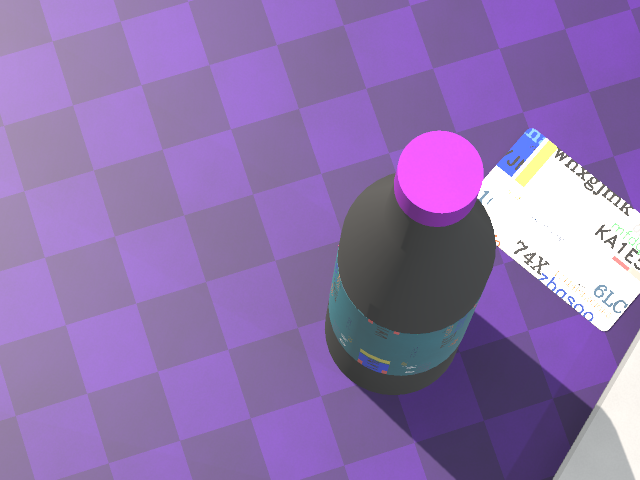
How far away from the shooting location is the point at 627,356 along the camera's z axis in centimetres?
101.4

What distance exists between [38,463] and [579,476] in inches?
9.19

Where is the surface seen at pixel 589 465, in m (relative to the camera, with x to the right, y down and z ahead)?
(0.116, 0.097, 0.999)

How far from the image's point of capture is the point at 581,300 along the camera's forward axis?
1.030m

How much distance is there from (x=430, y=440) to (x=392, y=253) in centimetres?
17.8

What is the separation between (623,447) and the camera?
3.287 ft

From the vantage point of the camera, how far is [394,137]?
41.28 inches

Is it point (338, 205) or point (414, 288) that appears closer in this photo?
point (414, 288)

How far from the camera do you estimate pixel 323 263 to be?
3.383 feet

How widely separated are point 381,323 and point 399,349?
33 millimetres

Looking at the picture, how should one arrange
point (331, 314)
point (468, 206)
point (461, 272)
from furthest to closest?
point (331, 314) → point (461, 272) → point (468, 206)

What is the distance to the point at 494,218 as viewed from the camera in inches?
40.91

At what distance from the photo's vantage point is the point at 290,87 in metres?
1.053

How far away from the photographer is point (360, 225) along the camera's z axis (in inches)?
34.40

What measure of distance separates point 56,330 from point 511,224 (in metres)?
0.208

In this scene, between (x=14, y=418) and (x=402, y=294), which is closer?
(x=402, y=294)

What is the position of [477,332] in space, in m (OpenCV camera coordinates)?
(0.070, 0.041, 1.025)
